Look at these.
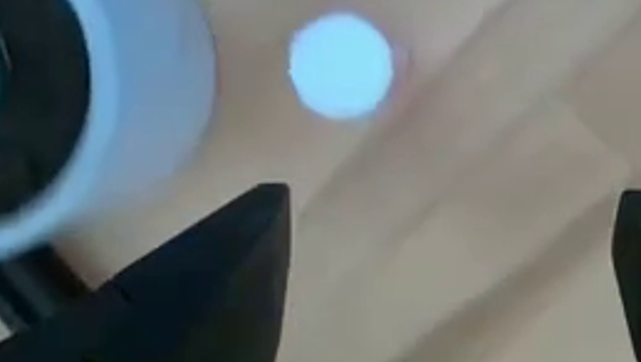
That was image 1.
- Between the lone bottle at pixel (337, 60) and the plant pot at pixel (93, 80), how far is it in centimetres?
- ~6.4 cm.
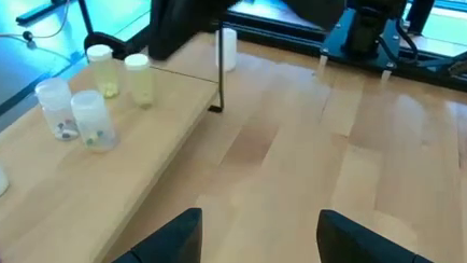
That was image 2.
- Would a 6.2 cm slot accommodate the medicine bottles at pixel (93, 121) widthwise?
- Yes.
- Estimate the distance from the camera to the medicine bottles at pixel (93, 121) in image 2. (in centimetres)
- ~35.0 cm.
